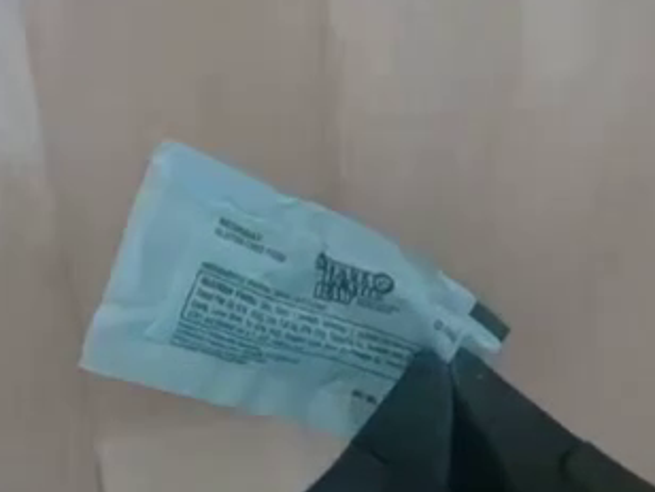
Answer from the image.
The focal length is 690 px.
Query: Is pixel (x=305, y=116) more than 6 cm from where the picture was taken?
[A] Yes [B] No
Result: [A] Yes
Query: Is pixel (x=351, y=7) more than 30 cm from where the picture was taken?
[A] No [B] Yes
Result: [A] No
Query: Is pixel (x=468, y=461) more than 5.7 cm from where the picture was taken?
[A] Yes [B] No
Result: [A] Yes
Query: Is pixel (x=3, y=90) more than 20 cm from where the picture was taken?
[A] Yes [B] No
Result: [B] No
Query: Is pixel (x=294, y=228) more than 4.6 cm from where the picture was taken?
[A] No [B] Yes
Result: [B] Yes
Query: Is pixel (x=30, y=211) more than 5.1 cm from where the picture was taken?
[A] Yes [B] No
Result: [A] Yes
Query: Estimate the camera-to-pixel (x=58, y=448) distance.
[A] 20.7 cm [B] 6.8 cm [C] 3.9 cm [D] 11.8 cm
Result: [D] 11.8 cm
